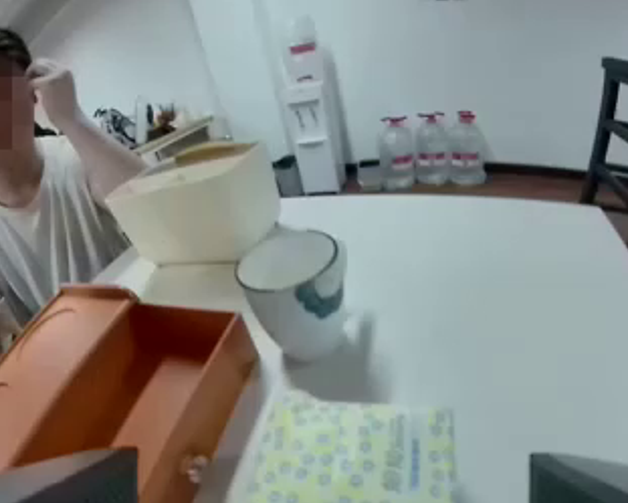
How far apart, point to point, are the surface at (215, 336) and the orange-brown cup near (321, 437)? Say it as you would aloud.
Not visible.

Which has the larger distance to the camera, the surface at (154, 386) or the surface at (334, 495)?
The surface at (154, 386).

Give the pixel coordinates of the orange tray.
(140, 362)

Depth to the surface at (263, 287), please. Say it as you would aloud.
Twenty-three centimetres.

